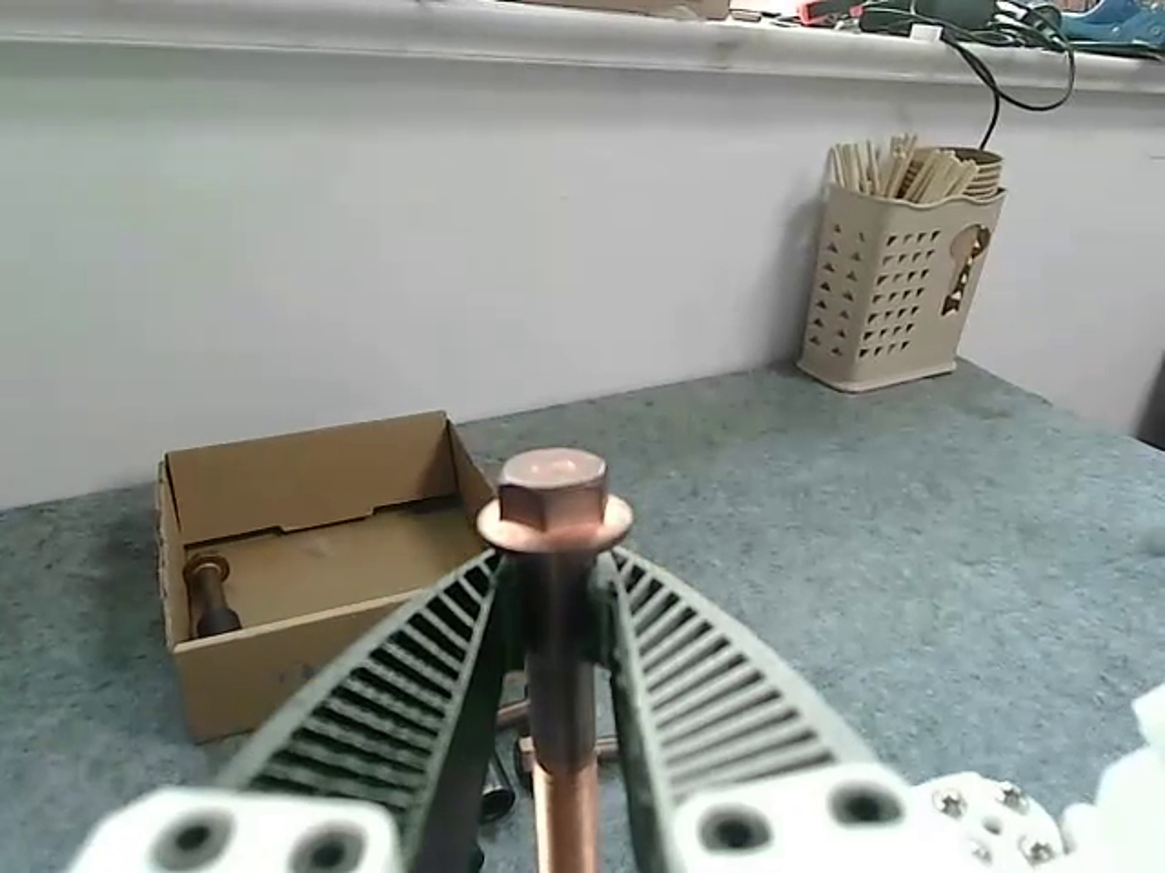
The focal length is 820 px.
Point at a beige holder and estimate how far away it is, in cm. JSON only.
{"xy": [898, 273], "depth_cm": 64.2}
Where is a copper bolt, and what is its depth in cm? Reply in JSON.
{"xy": [554, 519], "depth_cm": 11.7}
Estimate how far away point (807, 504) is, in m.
0.529
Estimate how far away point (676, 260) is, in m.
0.620
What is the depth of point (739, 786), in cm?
7.8
